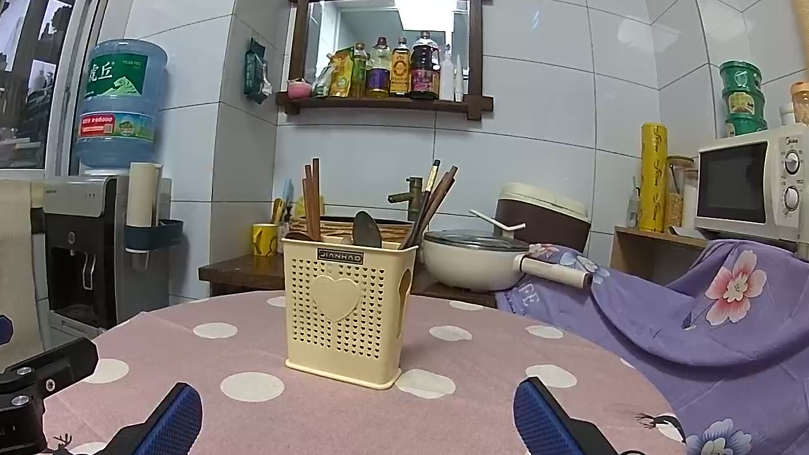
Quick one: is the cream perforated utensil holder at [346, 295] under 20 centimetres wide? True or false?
True
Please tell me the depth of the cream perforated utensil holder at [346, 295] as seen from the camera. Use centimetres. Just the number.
41.1
